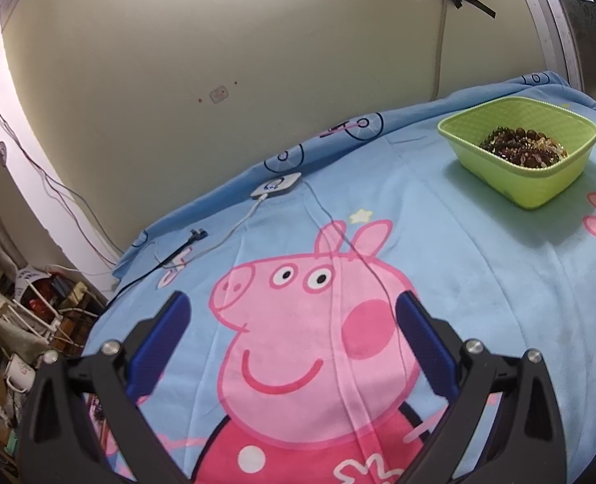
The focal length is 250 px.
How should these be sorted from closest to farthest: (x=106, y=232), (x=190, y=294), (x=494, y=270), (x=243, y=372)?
1. (x=494, y=270)
2. (x=243, y=372)
3. (x=190, y=294)
4. (x=106, y=232)

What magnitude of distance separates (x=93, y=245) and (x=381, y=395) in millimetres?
797

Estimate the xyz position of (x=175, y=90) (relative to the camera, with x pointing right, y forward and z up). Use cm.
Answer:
(-23.4, 37.5, 28.7)

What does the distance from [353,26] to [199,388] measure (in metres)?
0.55

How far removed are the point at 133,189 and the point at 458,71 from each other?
76.5 centimetres

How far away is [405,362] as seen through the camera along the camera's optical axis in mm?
140

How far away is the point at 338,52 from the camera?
1.101 ft

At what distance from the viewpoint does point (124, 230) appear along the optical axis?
58.8cm

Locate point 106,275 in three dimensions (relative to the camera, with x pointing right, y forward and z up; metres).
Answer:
(-0.569, 0.588, -0.109)

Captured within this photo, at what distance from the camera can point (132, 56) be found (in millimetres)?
315

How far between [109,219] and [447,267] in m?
0.77

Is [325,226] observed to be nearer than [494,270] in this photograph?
No

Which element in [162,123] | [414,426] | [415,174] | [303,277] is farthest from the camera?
[162,123]

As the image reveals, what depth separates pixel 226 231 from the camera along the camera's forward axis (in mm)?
413

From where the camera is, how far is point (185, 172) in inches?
19.10

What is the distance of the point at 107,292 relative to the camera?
0.57 meters

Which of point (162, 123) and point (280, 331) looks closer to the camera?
point (280, 331)

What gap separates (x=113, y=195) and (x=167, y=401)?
0.56 meters

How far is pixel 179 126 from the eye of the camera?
1.387 ft

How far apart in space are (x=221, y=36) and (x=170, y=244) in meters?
0.43

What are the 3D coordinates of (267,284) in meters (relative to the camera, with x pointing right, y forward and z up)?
(-0.032, 0.265, -0.046)

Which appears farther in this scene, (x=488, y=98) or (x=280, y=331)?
(x=488, y=98)

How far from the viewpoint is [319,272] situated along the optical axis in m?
0.24
